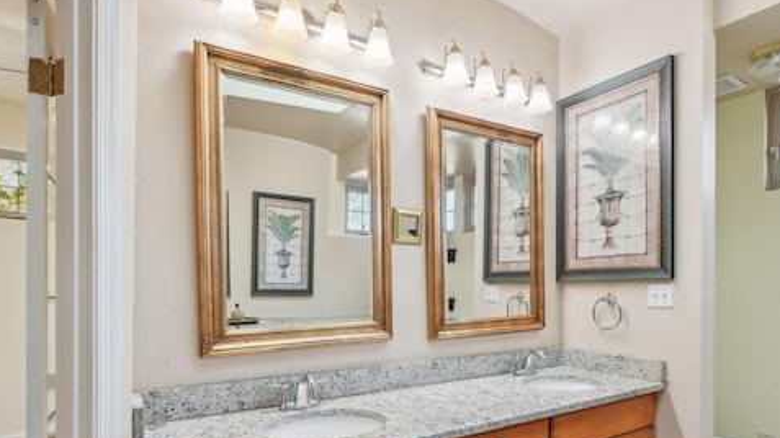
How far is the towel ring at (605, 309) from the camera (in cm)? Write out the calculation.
Endpoints: (607, 293), (607, 331)
Real size ≈ 18.7 cm
Apparent size = 331 - 293 = 38 px
Focal length ≈ 450 px
Distance from the camera = focal length × real size / apparent size = 450 × 18.7 / 38 = 221.4 cm
